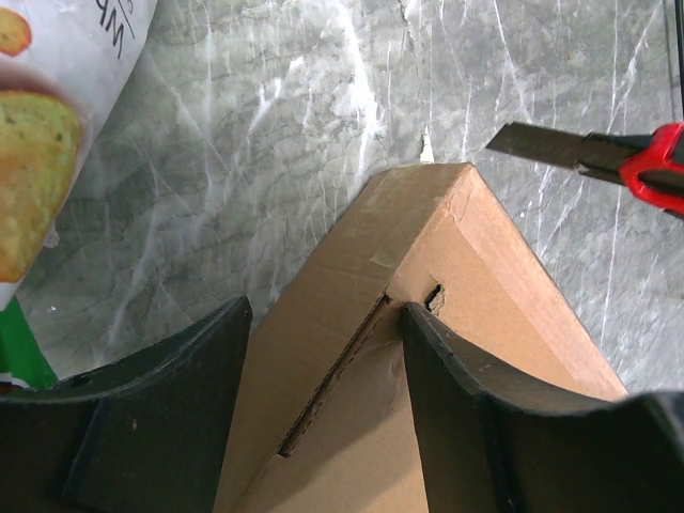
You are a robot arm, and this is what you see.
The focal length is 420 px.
pixel (53, 88)-to-pixel (199, 475) depth gap: 3.3 cm.
camera range to pixel (201, 89): 16.3 cm.
pixel (141, 238) to pixel (197, 432) depth separation: 5.8 cm.
pixel (493, 294) depth estimate: 16.7 cm.
sensor-to-pixel (250, 20) distance: 17.0 cm.
